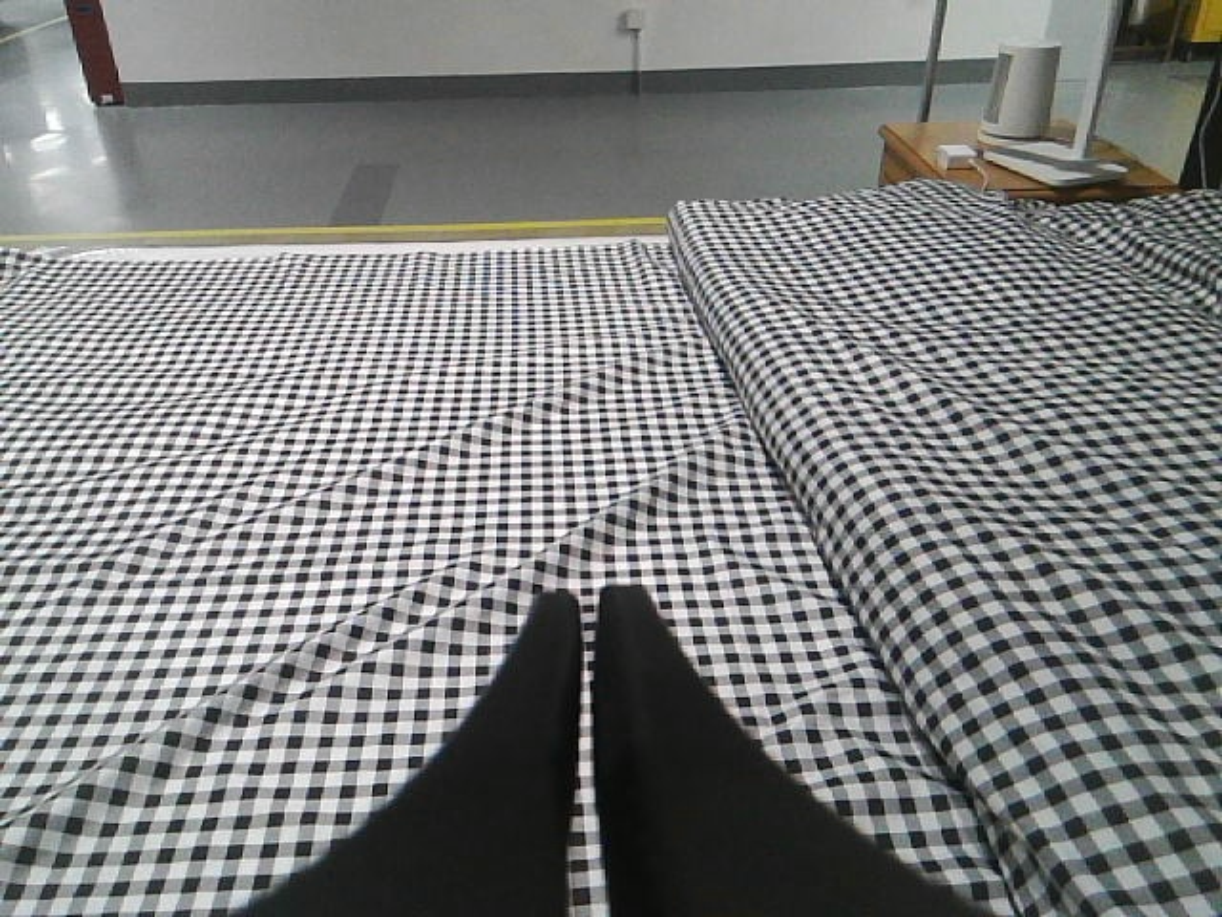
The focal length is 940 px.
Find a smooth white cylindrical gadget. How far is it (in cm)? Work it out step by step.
Location: (1024, 75)
Edges: (994, 84), (1052, 95)
Size in pixels = sqrt((1052 - 994)**2 + (95 - 84)**2) = 59 px
True size ~ 10.8 cm
Distance = focal length * true size / size in pixels = 940 * 10.8 / 59 = 172.1 cm
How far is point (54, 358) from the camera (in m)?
1.164
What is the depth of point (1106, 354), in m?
0.921
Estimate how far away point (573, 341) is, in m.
1.177
